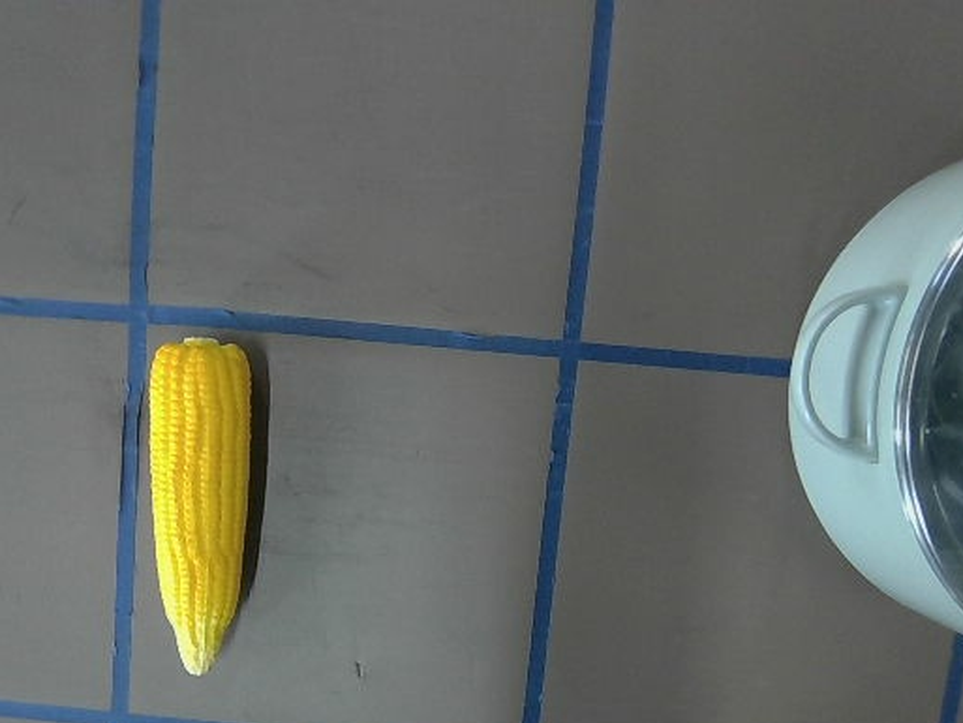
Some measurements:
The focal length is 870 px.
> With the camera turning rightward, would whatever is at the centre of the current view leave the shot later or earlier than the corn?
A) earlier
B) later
B
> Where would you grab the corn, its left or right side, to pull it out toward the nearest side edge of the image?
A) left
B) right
A
